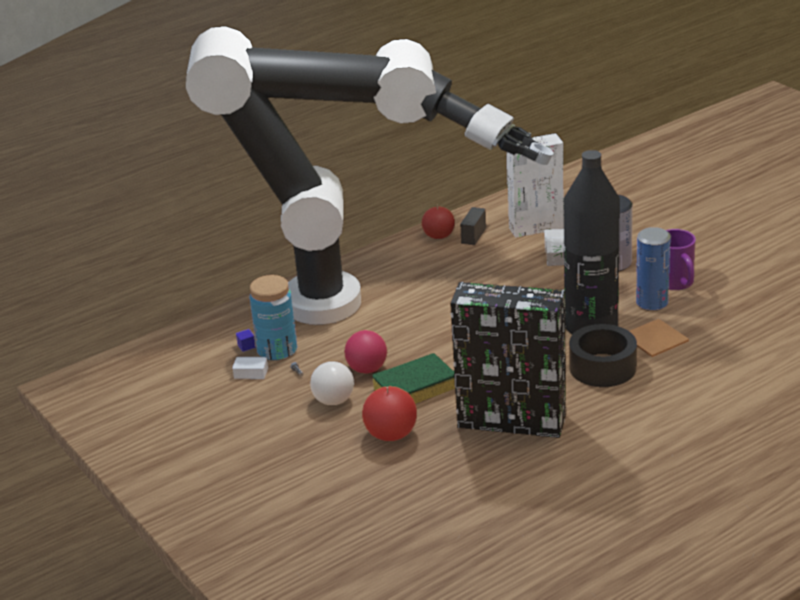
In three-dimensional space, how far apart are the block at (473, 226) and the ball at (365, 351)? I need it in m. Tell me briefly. They're about 0.44 meters apart.
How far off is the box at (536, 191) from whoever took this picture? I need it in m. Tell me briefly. Approximately 2.71 meters.
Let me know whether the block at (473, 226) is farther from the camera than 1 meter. yes
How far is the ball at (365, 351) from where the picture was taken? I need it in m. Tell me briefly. It's roughly 2.37 meters from the lens.
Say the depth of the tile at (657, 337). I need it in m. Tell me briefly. It's about 2.44 meters away.
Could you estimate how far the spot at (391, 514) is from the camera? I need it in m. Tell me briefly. 2.12 meters or so.
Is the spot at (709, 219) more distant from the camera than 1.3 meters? yes
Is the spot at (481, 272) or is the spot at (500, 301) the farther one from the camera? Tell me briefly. The farther one is the spot at (481, 272).
